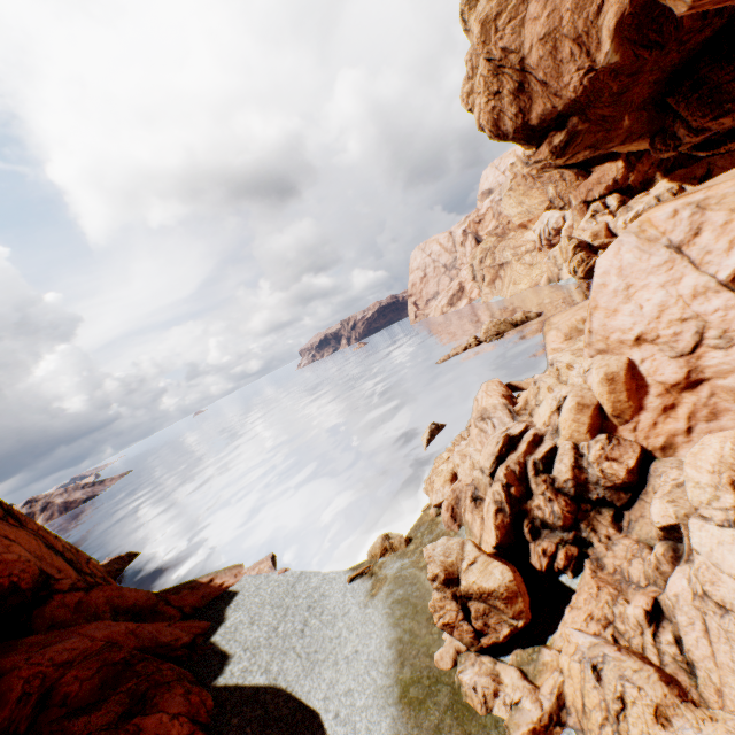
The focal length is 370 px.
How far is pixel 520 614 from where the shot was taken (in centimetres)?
1148

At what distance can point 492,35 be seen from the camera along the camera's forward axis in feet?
112

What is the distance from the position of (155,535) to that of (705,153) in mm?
74490

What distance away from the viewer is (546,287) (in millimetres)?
76438

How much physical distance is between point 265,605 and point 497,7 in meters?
50.4

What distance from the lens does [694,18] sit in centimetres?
2686

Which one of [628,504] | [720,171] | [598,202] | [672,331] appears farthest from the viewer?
[598,202]

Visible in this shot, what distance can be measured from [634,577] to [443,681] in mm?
6564

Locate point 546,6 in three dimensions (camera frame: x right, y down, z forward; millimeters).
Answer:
(14586, -29500, 30016)

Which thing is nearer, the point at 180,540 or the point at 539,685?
the point at 539,685

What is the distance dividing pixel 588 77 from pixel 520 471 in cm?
3437

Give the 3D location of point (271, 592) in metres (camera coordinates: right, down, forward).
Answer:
(-5.52, 12.93, 21.16)

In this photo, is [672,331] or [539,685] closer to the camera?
[539,685]

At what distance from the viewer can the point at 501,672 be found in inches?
426

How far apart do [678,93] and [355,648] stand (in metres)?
49.1

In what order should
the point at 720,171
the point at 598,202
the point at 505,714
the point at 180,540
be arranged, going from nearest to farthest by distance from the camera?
the point at 505,714 < the point at 180,540 < the point at 720,171 < the point at 598,202

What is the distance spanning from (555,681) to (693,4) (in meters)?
17.9

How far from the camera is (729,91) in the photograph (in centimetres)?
3038

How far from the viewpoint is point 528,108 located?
35875 millimetres

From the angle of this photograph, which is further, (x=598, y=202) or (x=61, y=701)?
(x=598, y=202)

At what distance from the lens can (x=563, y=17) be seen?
2923 centimetres

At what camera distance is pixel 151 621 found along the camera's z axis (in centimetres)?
2034

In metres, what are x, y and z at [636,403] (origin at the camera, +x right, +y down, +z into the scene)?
(9.25, 1.24, 12.62)
